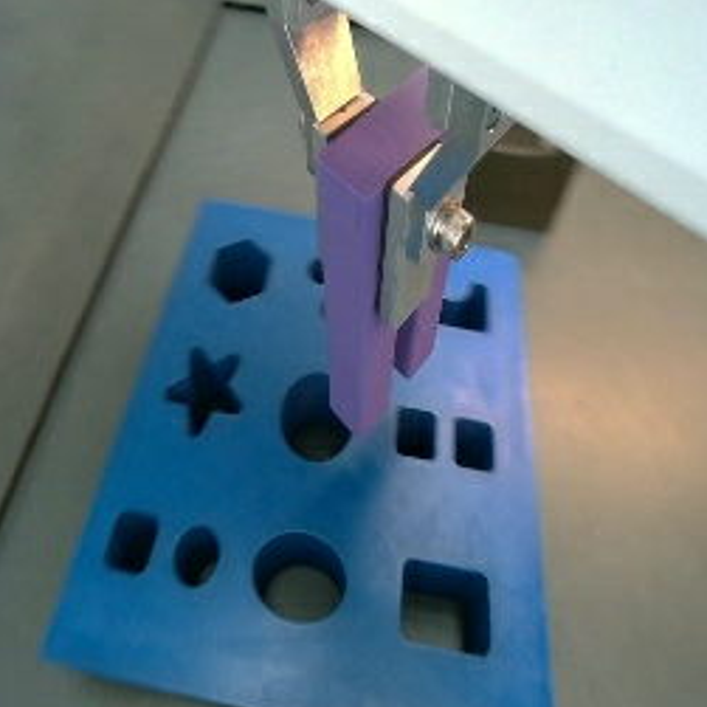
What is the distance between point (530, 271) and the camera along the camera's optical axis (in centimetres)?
37.7

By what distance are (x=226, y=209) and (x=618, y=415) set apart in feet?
1.001

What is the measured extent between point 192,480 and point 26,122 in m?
0.248

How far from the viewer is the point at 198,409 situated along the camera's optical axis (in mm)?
269

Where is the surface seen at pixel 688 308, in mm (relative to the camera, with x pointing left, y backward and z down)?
(-279, -370, -28)

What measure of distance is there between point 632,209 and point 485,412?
0.911 feet

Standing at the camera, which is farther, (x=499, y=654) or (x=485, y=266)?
(x=485, y=266)

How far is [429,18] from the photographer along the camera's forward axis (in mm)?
75

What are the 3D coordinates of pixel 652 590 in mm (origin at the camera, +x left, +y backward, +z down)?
(-183, -271, 109)

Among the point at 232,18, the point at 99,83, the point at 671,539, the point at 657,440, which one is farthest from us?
the point at 232,18

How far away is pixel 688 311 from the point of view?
1.210 ft

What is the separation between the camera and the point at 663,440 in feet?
1.034

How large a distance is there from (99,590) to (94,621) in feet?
0.034

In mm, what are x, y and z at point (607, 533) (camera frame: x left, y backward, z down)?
(-163, -284, 87)

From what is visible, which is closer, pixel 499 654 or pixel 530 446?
pixel 499 654

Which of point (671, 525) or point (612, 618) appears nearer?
point (612, 618)

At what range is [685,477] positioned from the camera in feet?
0.998

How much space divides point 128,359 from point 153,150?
18.0cm

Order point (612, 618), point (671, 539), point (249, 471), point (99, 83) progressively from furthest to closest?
point (99, 83), point (671, 539), point (612, 618), point (249, 471)

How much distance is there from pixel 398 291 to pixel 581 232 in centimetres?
33.2

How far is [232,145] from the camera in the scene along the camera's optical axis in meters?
0.428

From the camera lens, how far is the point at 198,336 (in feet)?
0.881

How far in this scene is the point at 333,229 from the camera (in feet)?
0.449
